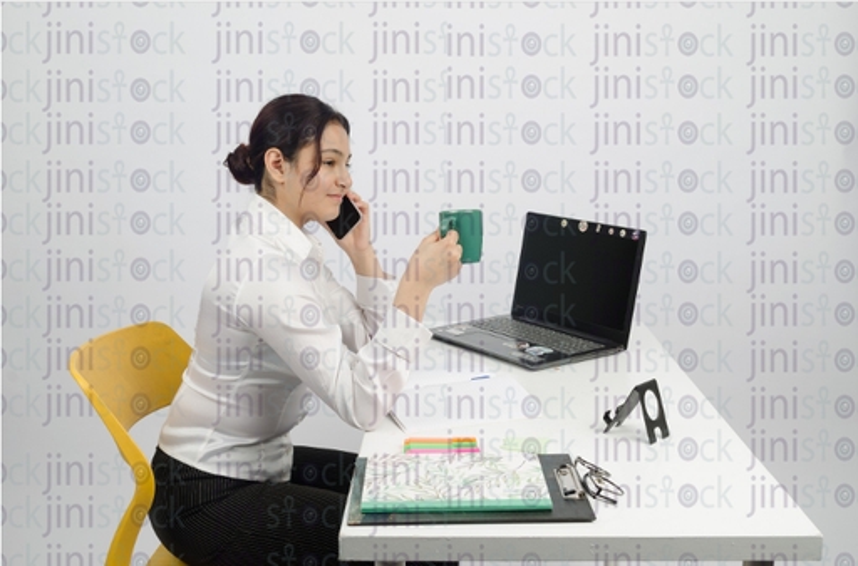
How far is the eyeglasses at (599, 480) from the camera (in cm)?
119.4
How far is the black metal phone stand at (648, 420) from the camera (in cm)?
139.8
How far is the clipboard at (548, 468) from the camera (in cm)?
111.4
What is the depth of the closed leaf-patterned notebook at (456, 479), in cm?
118.2
